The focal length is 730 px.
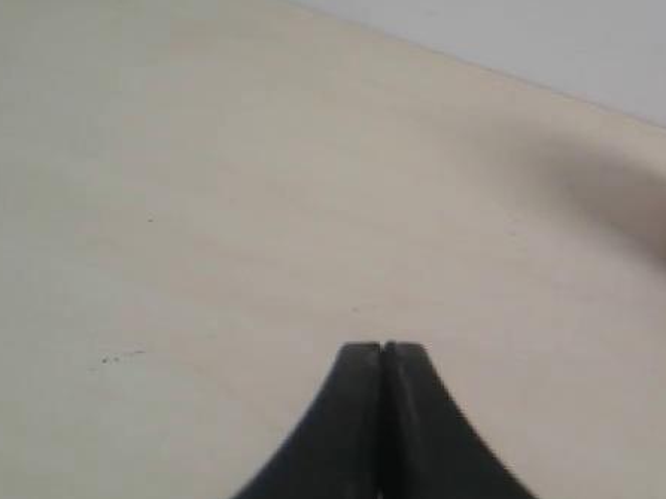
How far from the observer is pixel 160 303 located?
355 millimetres

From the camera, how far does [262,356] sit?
0.345m

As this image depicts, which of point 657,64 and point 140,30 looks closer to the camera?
point 140,30

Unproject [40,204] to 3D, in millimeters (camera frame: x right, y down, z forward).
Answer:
(-148, -23, 385)

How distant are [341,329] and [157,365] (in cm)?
9.0

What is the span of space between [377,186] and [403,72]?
0.582 feet

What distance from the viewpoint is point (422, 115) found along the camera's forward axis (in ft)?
1.827

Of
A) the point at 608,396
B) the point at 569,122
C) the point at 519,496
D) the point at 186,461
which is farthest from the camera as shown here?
the point at 569,122

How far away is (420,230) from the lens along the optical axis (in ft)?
1.463

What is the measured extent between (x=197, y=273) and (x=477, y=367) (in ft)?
0.489

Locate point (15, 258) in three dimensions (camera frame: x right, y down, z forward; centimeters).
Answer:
(-14.7, 0.4, 35.5)

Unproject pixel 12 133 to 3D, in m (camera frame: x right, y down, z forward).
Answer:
(-0.178, -0.066, 0.423)

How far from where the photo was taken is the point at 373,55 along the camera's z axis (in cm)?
61.7

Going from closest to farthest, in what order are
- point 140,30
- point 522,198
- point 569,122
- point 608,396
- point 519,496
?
point 519,496
point 608,396
point 522,198
point 140,30
point 569,122

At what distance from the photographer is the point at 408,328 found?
0.381 m

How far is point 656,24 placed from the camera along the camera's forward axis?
0.595 m

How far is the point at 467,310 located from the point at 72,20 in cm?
35.4

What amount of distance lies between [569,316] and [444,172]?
0.139 metres

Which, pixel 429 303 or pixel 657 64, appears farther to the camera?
pixel 657 64

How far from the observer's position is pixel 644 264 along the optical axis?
0.477 meters

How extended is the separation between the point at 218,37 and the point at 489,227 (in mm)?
264

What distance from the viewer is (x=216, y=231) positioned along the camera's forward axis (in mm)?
402

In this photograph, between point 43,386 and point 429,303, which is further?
point 429,303
